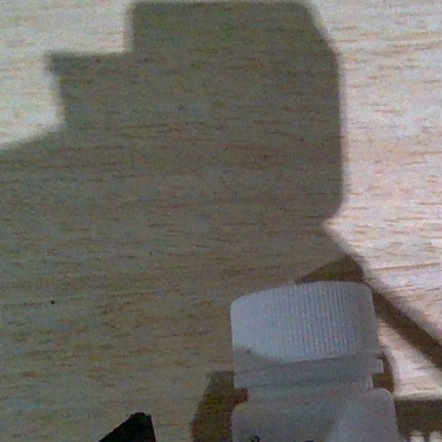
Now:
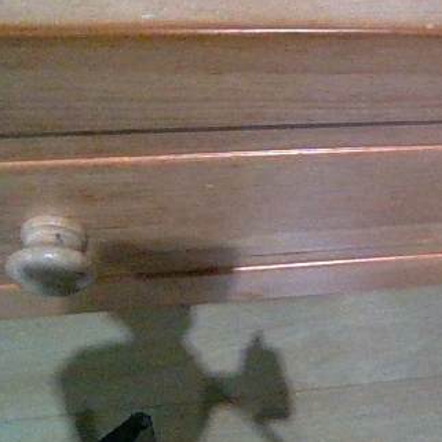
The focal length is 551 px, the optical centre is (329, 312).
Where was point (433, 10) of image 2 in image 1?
out of view
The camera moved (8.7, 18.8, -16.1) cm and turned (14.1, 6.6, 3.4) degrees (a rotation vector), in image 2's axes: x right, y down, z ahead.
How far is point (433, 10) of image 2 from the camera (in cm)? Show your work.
Match in image 1: out of view, so can't triangulate
Depth ≈ 12.4 cm
